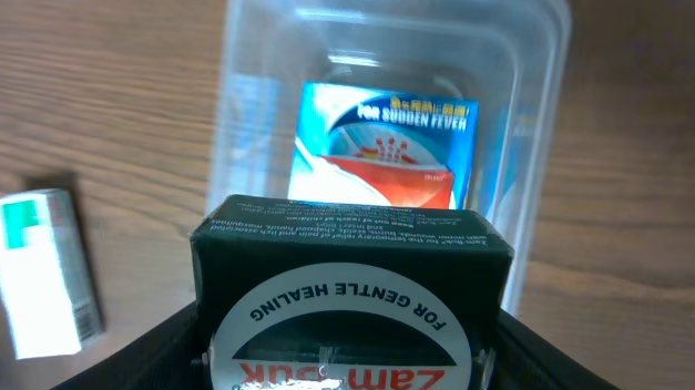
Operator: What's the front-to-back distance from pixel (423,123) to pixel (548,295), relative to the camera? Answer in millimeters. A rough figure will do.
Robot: around 33 mm
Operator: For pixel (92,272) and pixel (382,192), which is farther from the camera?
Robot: pixel (92,272)
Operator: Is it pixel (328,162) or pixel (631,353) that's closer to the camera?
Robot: pixel (328,162)
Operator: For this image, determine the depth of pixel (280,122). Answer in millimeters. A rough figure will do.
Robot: around 248 mm
